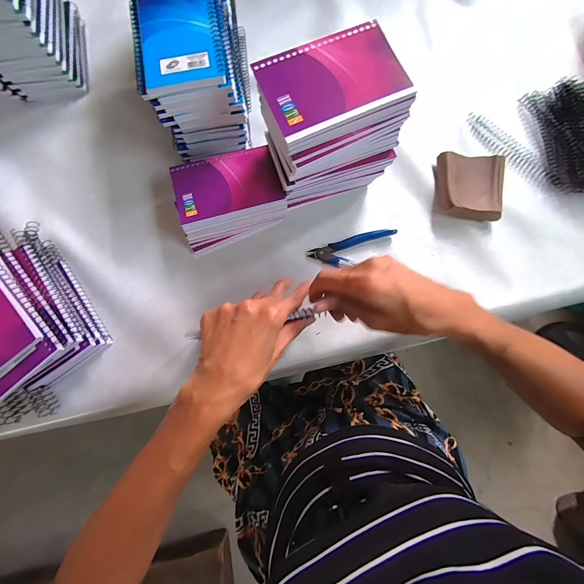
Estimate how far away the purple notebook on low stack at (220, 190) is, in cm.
33.6
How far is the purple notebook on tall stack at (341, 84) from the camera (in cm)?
24.8
